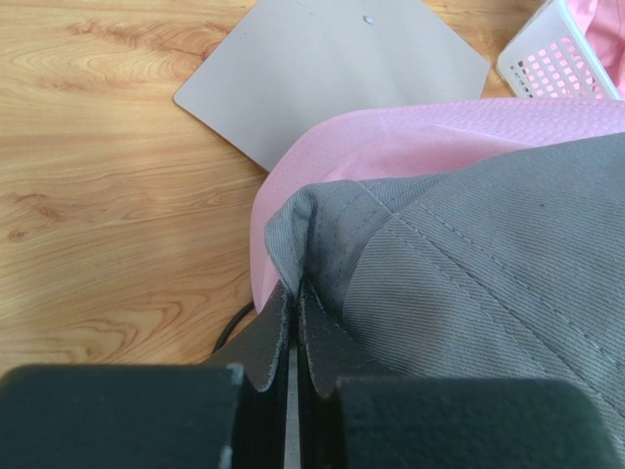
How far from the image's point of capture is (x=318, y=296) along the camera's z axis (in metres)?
0.141

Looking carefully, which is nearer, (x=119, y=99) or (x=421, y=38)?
(x=119, y=99)

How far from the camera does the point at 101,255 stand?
0.793 ft

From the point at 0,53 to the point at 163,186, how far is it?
117 mm

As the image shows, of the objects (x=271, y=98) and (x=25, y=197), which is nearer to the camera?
(x=25, y=197)

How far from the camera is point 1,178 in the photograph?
0.731 ft

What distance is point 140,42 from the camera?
0.286m

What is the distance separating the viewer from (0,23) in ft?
0.787

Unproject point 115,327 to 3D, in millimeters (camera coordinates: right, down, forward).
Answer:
(-113, 54, 237)

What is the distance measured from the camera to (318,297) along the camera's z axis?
140 millimetres

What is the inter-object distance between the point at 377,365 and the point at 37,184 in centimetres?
23.4

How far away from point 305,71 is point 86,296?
24.1 centimetres

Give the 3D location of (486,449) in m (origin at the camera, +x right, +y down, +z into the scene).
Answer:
(0.012, 0.015, 0.030)

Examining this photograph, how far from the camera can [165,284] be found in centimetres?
25.8

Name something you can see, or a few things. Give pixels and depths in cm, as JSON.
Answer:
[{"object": "beige sheet", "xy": [334, 69], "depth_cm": 37.1}]

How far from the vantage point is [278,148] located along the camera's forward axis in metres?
0.318

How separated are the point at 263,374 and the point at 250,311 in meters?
0.218

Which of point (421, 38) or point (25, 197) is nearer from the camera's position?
point (25, 197)
